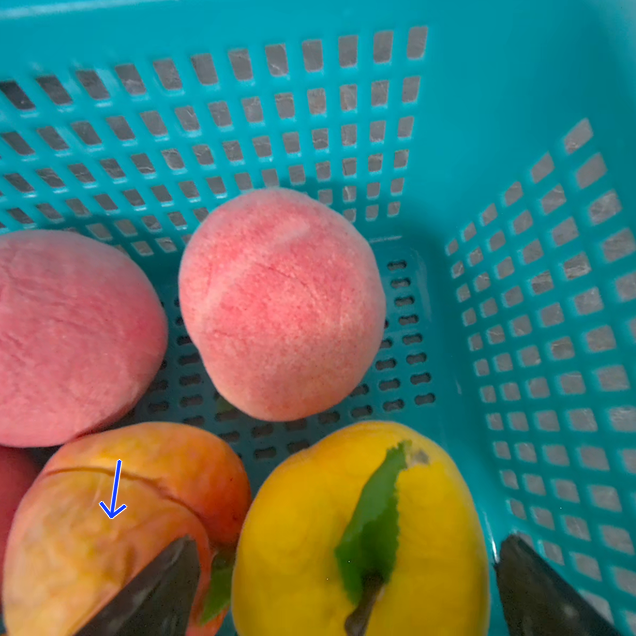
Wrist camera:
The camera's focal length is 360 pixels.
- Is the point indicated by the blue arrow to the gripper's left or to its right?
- left
